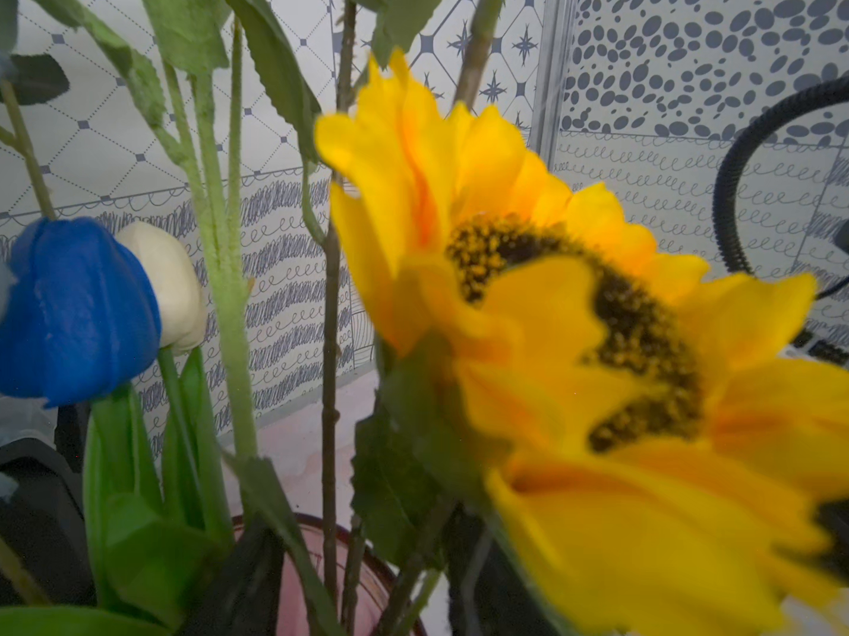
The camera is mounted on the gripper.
the pink vase left/right of gripper	Left
